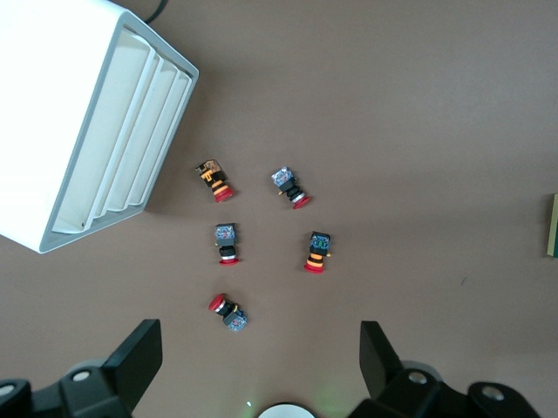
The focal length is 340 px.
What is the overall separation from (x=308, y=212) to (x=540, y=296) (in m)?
0.502

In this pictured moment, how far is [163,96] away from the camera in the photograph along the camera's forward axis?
0.530m

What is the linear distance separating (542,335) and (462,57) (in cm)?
58.2

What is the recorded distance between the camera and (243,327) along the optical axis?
70.1cm

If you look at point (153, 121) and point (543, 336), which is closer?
point (153, 121)

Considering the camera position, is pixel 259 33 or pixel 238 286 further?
pixel 238 286

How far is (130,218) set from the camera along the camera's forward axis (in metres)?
0.665

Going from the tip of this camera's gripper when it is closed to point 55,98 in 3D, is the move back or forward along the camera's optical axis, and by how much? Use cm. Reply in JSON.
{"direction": "forward", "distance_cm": 18.2}

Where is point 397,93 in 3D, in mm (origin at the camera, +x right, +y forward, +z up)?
(211, 614, 218)

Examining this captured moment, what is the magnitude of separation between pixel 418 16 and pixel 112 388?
0.695 meters

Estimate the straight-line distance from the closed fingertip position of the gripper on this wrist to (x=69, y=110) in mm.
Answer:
327

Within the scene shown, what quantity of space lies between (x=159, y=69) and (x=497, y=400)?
50.7cm

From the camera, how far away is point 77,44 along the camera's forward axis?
1.102ft

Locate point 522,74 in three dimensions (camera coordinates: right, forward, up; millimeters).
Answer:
(435, 605, 250)

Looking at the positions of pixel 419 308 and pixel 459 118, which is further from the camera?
pixel 419 308

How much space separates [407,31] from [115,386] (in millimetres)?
675

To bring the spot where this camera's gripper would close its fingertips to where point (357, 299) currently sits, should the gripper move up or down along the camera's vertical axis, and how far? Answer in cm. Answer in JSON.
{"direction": "down", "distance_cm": 11.3}

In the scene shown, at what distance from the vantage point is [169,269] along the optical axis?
68.2cm

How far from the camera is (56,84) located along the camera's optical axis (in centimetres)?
34.4

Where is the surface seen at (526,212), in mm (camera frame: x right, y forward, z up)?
(473, 648, 0)

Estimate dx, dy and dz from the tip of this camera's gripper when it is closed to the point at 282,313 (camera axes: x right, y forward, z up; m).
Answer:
(0.011, 0.529, -0.144)

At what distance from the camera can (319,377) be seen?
0.717 meters

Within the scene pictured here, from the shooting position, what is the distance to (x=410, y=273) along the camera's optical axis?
67.4cm

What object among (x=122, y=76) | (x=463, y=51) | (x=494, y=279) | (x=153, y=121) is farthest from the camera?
(x=494, y=279)

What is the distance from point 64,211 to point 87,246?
31.9 centimetres

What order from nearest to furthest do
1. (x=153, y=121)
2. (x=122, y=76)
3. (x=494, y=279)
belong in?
1. (x=122, y=76)
2. (x=153, y=121)
3. (x=494, y=279)

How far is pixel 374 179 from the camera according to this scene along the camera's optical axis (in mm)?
643
